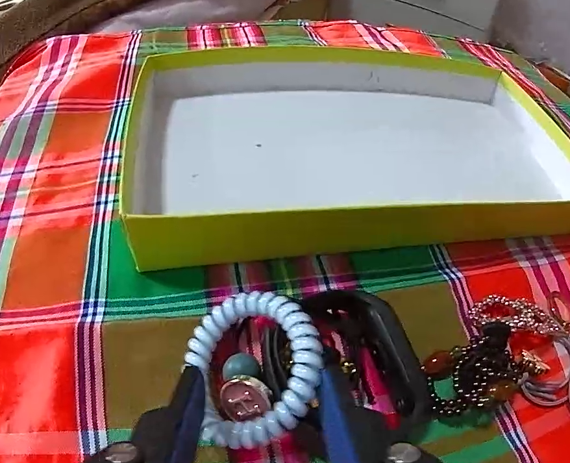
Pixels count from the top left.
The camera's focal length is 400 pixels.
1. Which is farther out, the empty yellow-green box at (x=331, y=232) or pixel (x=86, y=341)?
empty yellow-green box at (x=331, y=232)
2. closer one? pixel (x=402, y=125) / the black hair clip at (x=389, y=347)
black hair clip at (x=389, y=347)
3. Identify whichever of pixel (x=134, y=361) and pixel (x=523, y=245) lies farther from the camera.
pixel (x=523, y=245)
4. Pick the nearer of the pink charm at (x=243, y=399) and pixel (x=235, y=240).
pink charm at (x=243, y=399)
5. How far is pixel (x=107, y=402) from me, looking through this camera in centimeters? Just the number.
12.5
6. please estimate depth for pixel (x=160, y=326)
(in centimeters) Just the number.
14.7
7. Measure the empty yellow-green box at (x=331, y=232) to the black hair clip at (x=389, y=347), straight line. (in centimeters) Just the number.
5.2
